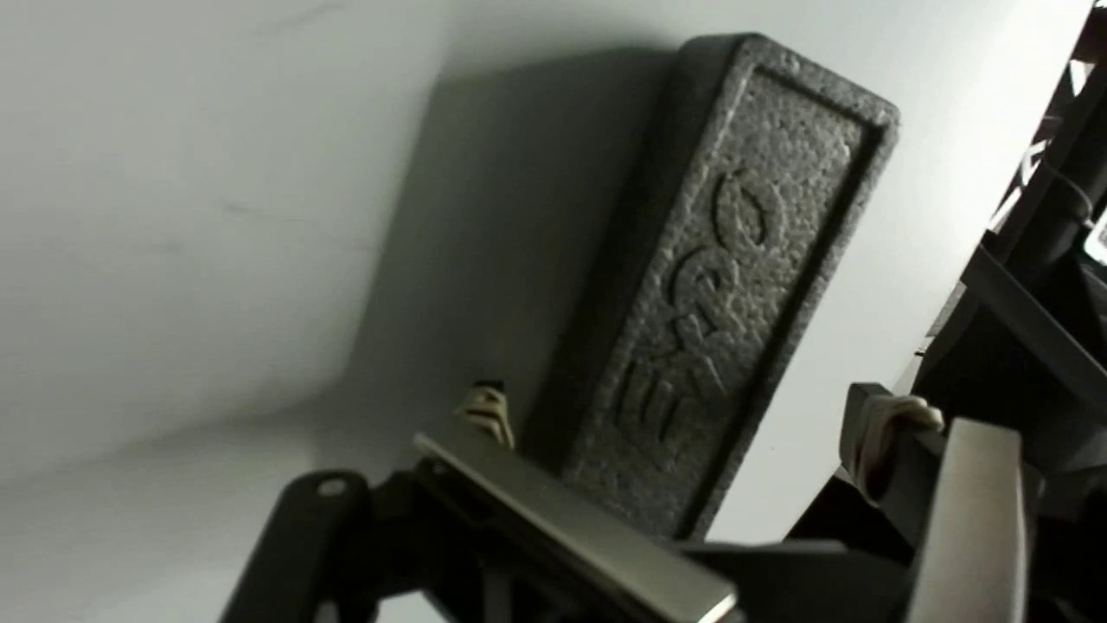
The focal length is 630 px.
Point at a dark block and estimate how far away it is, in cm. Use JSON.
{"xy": [771, 139], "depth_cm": 13.5}
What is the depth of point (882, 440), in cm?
14.3
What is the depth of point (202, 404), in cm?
14.9
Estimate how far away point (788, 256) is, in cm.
14.7
